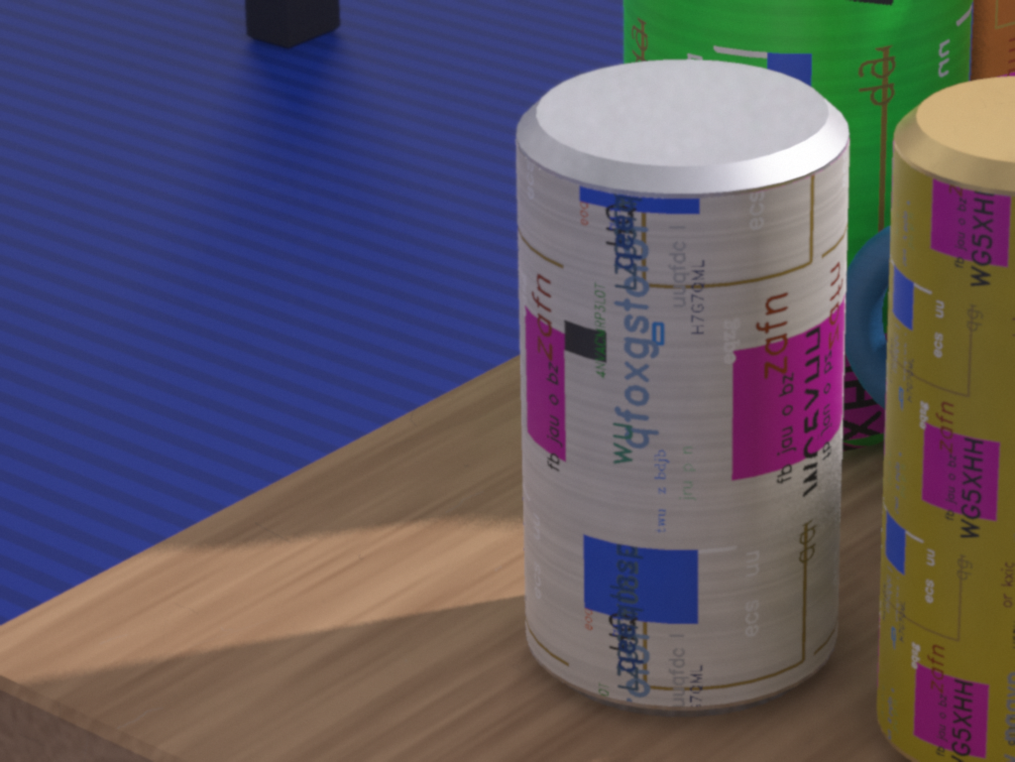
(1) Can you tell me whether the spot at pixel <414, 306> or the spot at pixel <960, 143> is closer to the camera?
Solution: the spot at pixel <960, 143>
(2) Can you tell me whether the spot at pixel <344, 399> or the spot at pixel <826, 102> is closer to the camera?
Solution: the spot at pixel <826, 102>
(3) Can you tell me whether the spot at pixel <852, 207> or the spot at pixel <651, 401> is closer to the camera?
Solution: the spot at pixel <651, 401>
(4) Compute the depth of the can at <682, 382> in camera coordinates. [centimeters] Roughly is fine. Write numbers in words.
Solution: sixty-nine centimetres
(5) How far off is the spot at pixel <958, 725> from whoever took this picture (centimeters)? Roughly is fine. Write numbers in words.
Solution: sixty-nine centimetres
